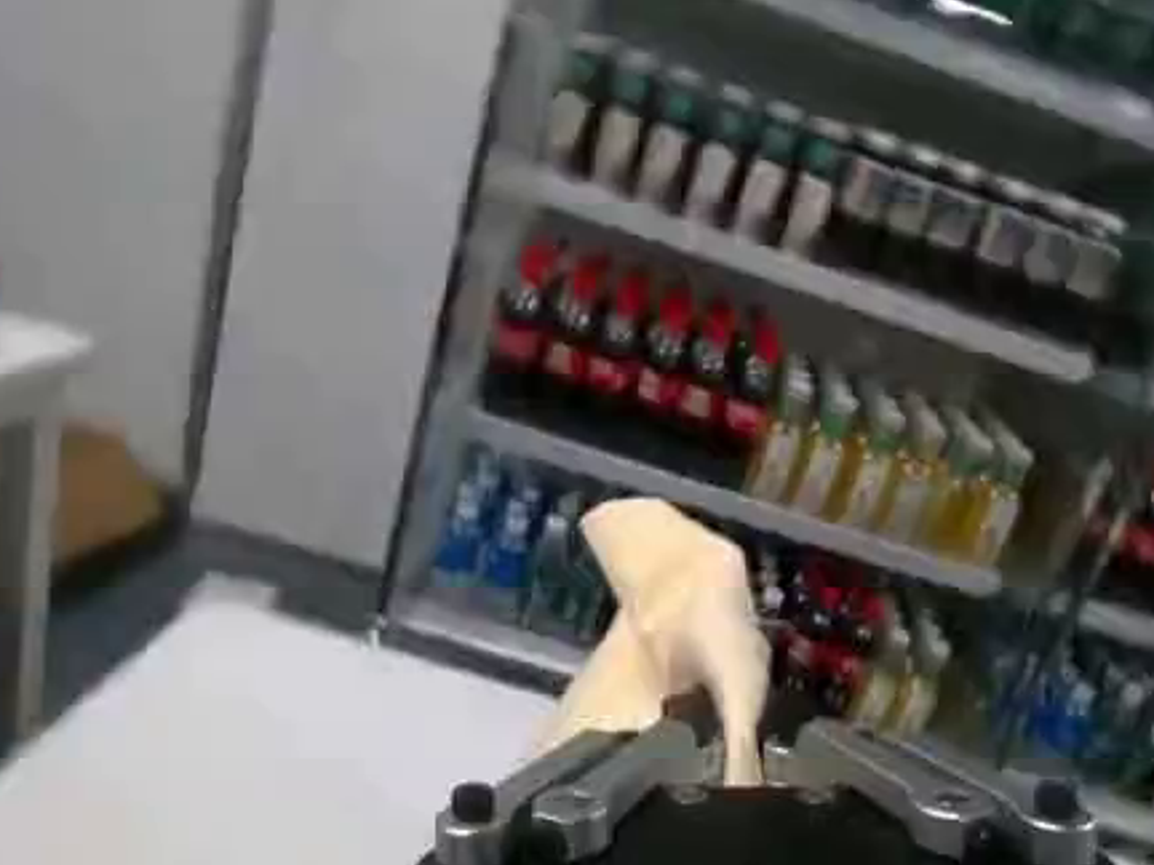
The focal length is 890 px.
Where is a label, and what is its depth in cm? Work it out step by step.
Pixel: (666, 148)
Edge pixels: (648, 201), (673, 125)
Apparent span = sqrt((673 - 648)^2 + (201 - 125)^2) = 80 px
Actual span: about 10.9 cm
Distance = focal length * actual span / apparent span = 890 * 10.9 / 80 = 121.3 cm
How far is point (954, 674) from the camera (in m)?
1.477
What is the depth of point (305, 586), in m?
1.989
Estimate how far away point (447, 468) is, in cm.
140.4
